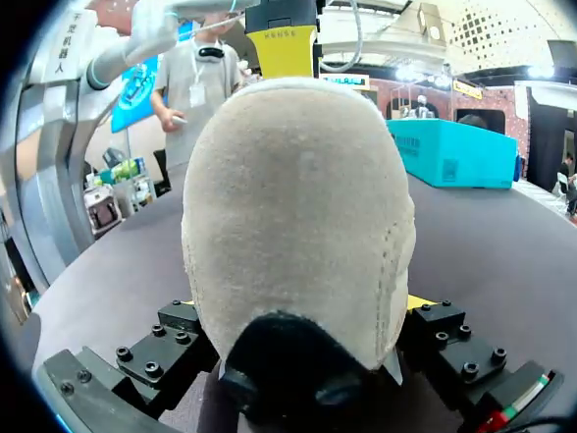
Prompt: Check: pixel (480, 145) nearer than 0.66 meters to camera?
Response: Yes.

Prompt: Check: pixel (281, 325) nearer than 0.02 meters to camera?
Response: No.

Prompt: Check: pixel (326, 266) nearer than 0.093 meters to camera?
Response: Yes.

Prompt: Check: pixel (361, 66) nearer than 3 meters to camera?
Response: No.

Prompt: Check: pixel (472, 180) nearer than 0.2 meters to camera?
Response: No.

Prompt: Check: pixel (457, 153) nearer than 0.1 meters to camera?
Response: No.

